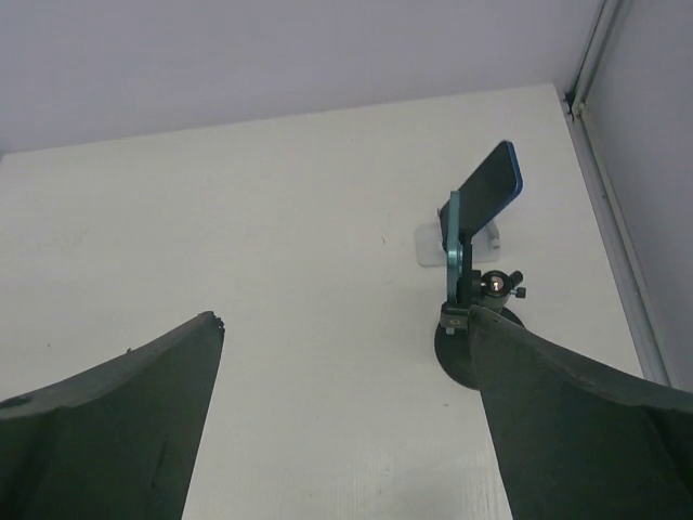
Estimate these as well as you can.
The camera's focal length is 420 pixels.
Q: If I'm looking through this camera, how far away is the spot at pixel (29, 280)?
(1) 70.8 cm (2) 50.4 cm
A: 1
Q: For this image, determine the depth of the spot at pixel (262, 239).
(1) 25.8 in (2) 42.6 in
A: 1
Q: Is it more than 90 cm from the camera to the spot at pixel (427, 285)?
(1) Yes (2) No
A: 2
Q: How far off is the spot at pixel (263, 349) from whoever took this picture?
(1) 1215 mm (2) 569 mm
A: 2
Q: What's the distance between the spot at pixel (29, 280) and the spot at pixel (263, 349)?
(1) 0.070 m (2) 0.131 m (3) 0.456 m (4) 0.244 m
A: 3
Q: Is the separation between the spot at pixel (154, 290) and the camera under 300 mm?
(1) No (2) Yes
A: 1
